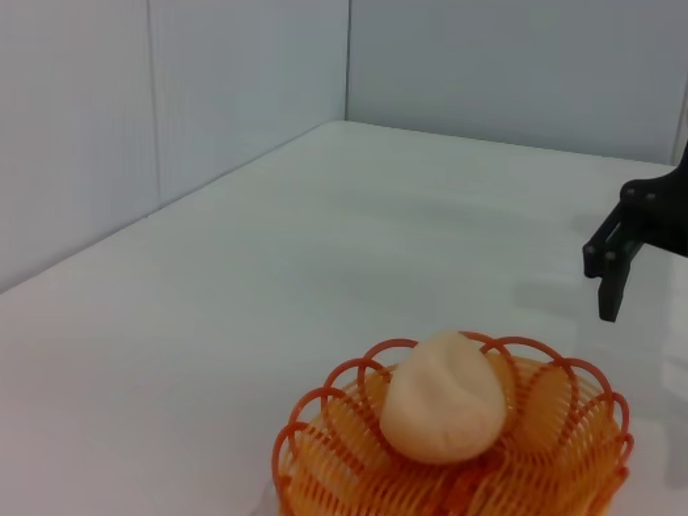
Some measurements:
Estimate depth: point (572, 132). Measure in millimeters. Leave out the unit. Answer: 877
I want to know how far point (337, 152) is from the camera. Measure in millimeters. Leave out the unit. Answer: 843
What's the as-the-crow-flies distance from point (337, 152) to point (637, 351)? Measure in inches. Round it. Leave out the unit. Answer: 17
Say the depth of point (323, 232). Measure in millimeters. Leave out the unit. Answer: 642
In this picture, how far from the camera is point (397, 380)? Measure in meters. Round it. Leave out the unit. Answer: 0.36
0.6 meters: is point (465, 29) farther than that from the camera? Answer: Yep.
